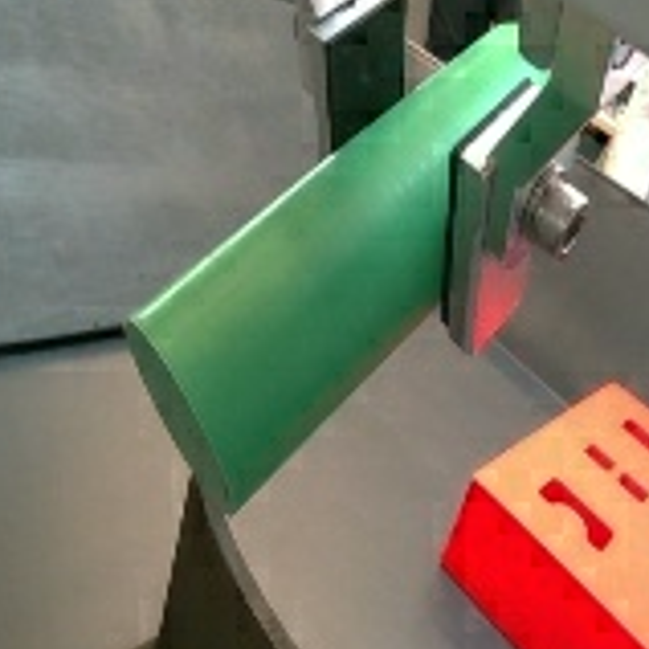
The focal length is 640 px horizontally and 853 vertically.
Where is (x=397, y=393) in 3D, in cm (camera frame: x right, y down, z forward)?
(5.6, 3.9, 47.7)

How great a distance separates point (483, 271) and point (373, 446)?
12.00 inches

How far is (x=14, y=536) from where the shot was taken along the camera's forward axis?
0.283m

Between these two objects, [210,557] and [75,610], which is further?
[75,610]

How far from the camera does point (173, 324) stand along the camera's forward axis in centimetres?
10.7

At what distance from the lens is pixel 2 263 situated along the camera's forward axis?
0.367 m

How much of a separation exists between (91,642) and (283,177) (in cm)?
33.4

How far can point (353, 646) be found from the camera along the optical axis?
0.971ft

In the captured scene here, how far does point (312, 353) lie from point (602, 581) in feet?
0.845

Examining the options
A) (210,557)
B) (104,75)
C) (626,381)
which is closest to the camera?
(210,557)

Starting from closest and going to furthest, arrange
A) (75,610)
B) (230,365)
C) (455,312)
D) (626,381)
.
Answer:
(230,365) < (455,312) < (75,610) < (626,381)

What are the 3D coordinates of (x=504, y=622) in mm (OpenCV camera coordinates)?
(97, 121, 331)

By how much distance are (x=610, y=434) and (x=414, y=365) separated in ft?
0.521

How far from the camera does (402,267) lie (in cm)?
11.6

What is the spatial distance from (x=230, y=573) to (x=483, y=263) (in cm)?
14.3

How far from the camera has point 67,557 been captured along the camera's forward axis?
28.4cm

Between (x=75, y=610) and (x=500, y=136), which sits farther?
(x=75, y=610)

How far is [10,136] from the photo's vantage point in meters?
0.386

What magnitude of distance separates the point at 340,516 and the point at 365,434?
0.073 m

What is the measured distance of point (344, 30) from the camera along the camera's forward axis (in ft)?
0.428

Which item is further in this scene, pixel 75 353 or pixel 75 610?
pixel 75 353

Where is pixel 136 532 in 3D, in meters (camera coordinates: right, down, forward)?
(-0.088, 0.074, 0.305)

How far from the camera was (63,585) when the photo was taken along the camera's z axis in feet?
0.897
